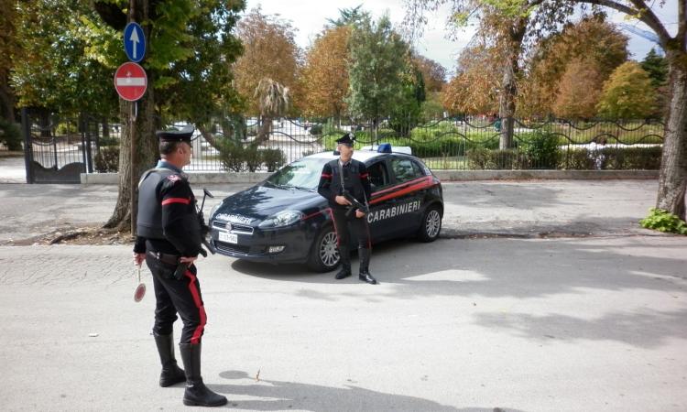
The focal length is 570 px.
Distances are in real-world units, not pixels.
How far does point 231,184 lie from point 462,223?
24.4ft

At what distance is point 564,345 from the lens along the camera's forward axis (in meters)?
5.00

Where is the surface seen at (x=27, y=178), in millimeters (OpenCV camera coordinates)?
(-8508, -726, 15312)

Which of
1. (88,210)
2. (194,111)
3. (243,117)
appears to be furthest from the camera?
(243,117)

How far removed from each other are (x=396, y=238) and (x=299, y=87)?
1128 inches

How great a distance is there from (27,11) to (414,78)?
12.2 metres

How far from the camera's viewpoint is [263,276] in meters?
7.14

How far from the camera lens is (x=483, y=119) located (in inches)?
832

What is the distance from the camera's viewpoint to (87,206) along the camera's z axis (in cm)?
1210

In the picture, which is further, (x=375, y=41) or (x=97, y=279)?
(x=375, y=41)

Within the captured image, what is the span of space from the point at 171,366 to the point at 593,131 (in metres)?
17.6

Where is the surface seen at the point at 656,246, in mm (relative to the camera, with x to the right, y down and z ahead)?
(5097, 664, 9281)

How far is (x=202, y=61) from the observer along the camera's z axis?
13992mm

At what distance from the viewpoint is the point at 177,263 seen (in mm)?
3752

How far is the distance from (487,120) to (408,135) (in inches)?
175

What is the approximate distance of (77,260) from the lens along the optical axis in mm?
7805

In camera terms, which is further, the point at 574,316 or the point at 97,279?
the point at 97,279

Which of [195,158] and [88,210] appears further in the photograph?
[195,158]

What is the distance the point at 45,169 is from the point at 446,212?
1094 centimetres

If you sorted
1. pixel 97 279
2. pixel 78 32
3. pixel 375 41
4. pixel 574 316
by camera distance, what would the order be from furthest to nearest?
pixel 375 41 > pixel 78 32 > pixel 97 279 > pixel 574 316

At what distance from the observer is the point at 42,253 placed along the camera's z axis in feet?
26.9

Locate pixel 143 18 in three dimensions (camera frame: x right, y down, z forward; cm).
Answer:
(-309, -289, 878)

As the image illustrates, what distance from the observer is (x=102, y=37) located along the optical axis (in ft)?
28.8
